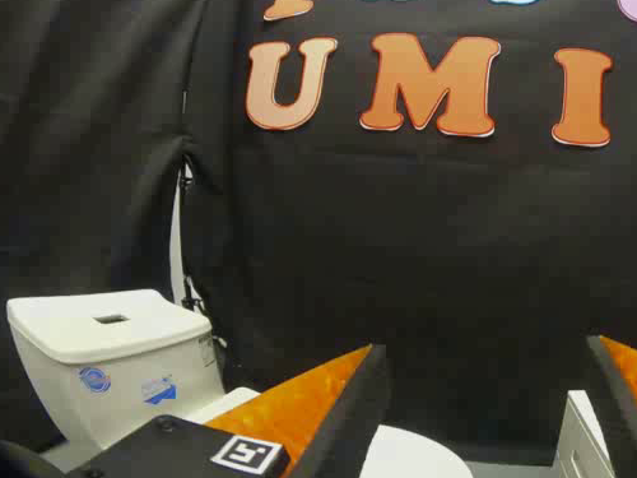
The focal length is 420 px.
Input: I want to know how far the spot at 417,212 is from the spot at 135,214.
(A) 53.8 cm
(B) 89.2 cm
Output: B
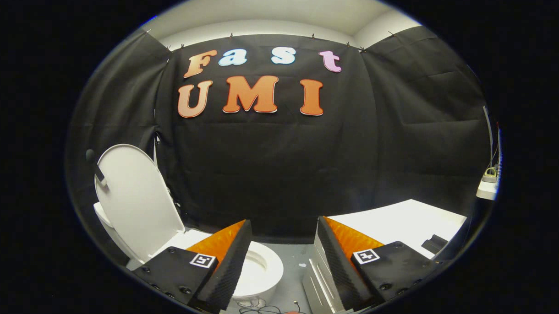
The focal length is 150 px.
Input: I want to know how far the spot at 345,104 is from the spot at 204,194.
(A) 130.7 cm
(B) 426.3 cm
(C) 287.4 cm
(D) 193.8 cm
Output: A
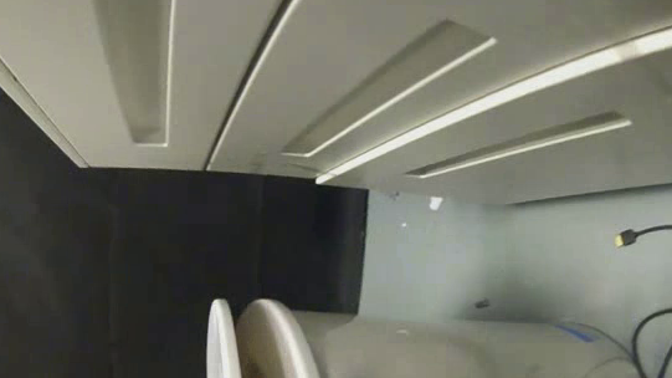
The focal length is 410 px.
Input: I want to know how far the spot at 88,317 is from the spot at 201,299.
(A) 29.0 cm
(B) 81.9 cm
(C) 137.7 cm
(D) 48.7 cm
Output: A
